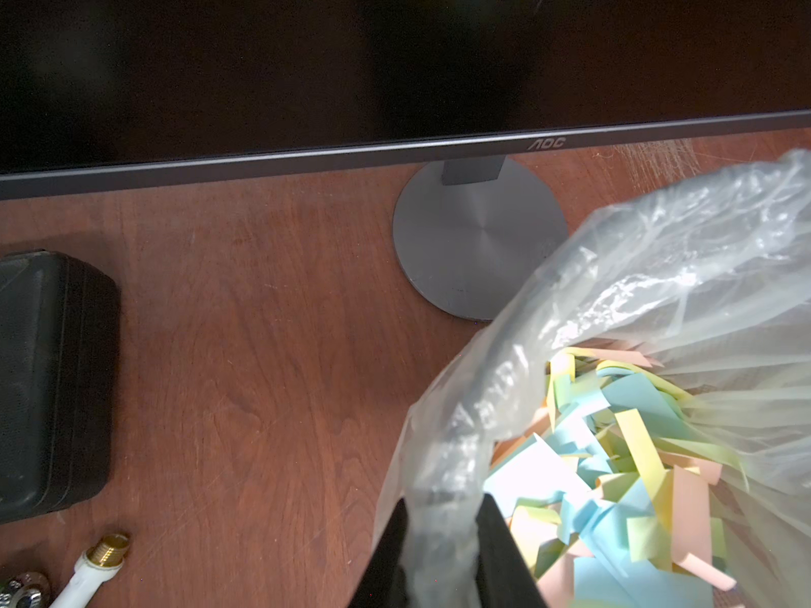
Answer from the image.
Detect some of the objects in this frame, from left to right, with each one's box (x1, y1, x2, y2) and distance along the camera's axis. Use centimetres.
white brass-threaded pipe: [51, 534, 129, 608], 24.7 cm
colored paper slip: [483, 435, 590, 518], 17.5 cm
colored paper slip: [510, 506, 560, 570], 17.8 cm
colored paper slip: [564, 347, 652, 367], 18.4 cm
colored paper slip: [596, 472, 640, 502], 18.1 cm
colored paper slip: [601, 374, 695, 439], 19.2 cm
colored paper slip: [615, 409, 665, 500], 17.7 cm
colored paper slip: [627, 517, 671, 561], 17.3 cm
colored paper slip: [655, 437, 750, 492], 19.1 cm
colored paper slip: [658, 450, 722, 485], 18.7 cm
colored paper slip: [671, 466, 736, 591], 16.7 cm

